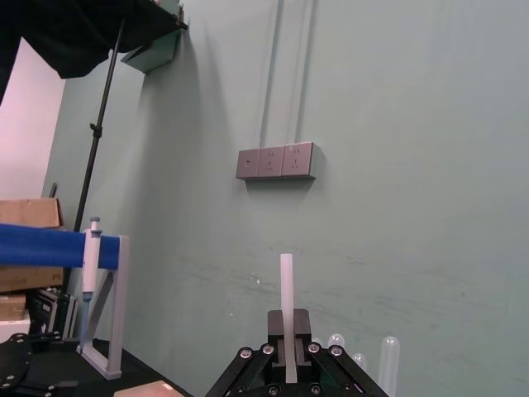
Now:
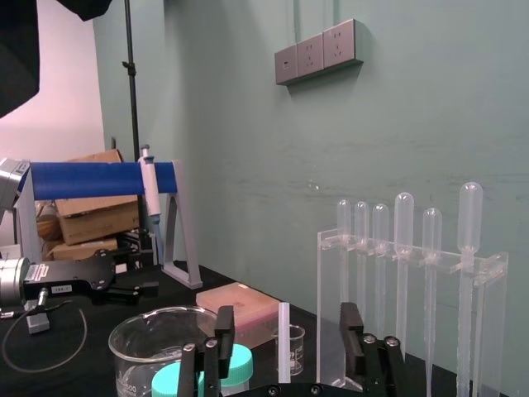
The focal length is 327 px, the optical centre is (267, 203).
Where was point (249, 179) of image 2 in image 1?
[192, 260]
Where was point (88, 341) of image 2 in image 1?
out of view
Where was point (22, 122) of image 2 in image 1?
out of view
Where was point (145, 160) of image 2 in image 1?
[92, 233]
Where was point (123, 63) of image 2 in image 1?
[91, 125]
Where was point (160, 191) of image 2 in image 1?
[99, 266]
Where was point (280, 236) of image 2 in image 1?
[213, 324]
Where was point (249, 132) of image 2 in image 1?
[201, 214]
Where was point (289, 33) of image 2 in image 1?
[255, 137]
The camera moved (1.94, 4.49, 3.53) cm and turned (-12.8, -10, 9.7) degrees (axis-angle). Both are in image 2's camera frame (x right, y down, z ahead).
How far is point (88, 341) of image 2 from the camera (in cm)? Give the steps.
Match in image 1: out of view, so can't triangulate
Depth ≈ 48.3 cm
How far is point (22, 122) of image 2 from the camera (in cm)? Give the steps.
Match in image 1: out of view, so can't triangulate
Depth ≈ 212.1 cm
